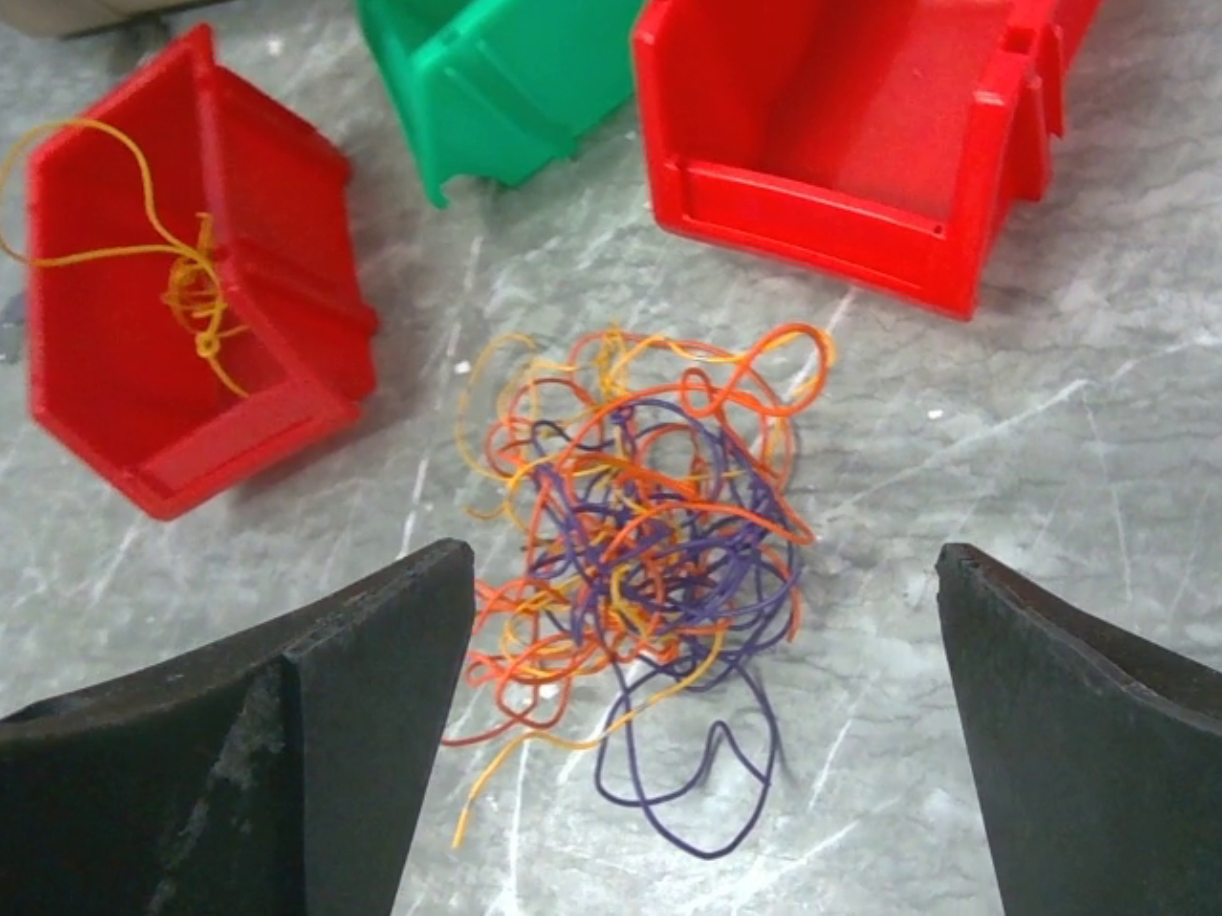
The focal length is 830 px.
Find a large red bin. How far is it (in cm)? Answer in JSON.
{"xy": [855, 121], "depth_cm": 30.8}
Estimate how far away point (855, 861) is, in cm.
25.5
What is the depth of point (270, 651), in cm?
9.2
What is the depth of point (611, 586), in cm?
25.7
